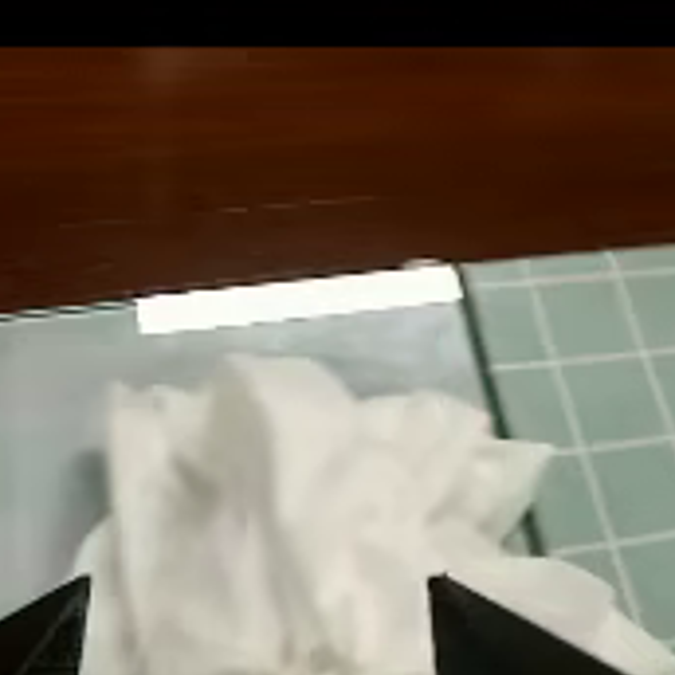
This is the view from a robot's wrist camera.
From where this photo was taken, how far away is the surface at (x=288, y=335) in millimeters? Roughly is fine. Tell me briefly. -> The camera is separated from the surface at (x=288, y=335) by 433 millimetres.
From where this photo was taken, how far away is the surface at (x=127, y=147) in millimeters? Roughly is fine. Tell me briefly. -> The camera is separated from the surface at (x=127, y=147) by 482 millimetres.
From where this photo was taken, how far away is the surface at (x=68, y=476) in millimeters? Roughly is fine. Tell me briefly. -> The camera is separated from the surface at (x=68, y=476) by 373 millimetres.
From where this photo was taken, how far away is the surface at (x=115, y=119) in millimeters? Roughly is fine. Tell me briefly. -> The camera is separated from the surface at (x=115, y=119) by 489 millimetres.
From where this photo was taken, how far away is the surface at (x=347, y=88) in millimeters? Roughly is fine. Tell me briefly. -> The camera is separated from the surface at (x=347, y=88) by 536 millimetres.
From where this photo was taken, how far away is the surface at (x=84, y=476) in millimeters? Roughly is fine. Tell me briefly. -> The camera is separated from the surface at (x=84, y=476) by 375 millimetres.
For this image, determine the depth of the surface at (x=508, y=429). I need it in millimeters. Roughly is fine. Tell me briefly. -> In this image, the depth of the surface at (x=508, y=429) is roughly 434 millimetres.
